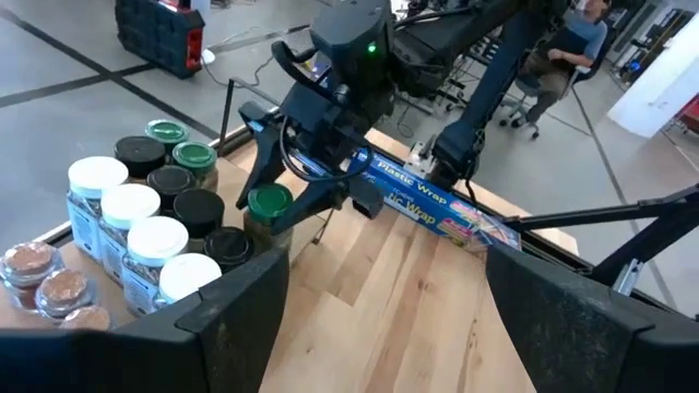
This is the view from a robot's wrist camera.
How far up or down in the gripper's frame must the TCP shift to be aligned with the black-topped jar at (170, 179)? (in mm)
Down: 43 millimeters.
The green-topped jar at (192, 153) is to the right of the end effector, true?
No.
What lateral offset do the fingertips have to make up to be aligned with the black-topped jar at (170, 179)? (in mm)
Left: 187 millimeters.
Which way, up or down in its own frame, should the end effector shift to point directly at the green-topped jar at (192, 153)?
Down.
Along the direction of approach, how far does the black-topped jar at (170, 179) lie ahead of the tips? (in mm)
231 millimeters.
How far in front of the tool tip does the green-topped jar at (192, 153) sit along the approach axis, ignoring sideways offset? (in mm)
277 millimeters.
